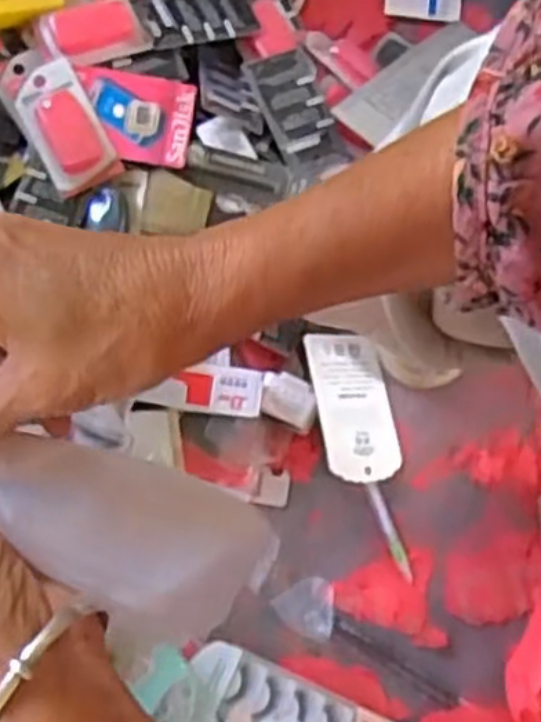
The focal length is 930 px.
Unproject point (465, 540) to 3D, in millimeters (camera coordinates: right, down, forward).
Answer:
(159, 146, 770)

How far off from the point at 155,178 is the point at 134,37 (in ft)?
0.411

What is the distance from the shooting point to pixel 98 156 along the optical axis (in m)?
0.746

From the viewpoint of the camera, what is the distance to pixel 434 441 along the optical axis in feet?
2.617

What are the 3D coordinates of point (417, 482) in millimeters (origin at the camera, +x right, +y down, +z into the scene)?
(121, 100, 777)

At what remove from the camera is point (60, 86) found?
0.750 metres

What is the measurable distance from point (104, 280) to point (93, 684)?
0.129 metres

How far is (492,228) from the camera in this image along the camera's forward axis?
0.302 meters

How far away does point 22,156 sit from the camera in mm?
764

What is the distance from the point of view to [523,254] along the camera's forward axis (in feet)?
0.995

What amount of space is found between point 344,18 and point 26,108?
1.027 feet

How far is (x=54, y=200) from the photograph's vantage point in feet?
2.441

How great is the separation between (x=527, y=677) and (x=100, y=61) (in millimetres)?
600

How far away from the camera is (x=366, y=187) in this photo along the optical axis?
308 millimetres

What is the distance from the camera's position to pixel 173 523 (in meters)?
0.346

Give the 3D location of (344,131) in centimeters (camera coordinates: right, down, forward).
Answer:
(6.3, -19.6, 79.7)
